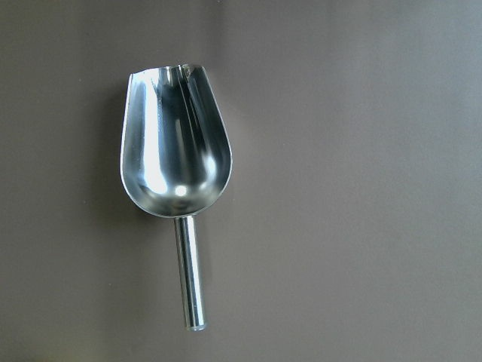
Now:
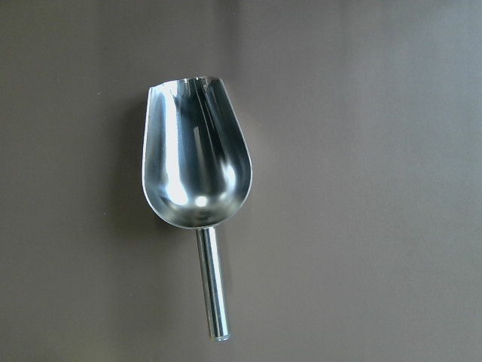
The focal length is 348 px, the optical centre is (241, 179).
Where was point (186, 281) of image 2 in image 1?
[165, 272]
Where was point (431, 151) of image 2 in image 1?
[416, 144]
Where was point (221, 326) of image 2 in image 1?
[197, 315]
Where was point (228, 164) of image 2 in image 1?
[209, 153]
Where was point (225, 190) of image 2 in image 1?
[205, 180]
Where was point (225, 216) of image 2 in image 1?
[204, 205]
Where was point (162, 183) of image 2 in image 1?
[141, 171]
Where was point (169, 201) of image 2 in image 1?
[147, 190]
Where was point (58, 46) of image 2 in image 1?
[39, 31]
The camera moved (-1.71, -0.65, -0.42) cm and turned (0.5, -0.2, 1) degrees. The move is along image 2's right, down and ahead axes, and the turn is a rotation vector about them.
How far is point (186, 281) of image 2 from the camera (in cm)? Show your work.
In image 1: (165, 272)
Lens distortion: small
Without the rotation = (165, 272) rotated by (-0.5, 0.2, -1) degrees = (168, 276)
Disparity in x = 168 − 186 = -18 px
Pixels from centre = 168 − 241 = -73 px
Depth = (focal length × move right − pixels from centre × move ahead) / disparity = (348 × (-1.71) − (-73) × (-0.42)) / (-18) = (-595.08 − 30.66) / (-18) = -625.74 / (-18) = 34.8 cm
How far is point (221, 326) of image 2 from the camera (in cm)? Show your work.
In image 1: (197, 315)
Lens distortion: small
Without the rotation = (197, 315) rotated by (-0.5, 0.2, -1) degrees = (200, 319)
Disparity in x = 200 − 221 = -21 px
Pixels from centre = 200 − 241 = -41 px
Depth = (focal length × move right − pixels from centre × move ahead) / disparity = (348 × (-1.71) − (-41) × (-0.42)) / (-21) = (-595.08 − 17.22) / (-21) = -612.3 / (-21) = 29.2 cm
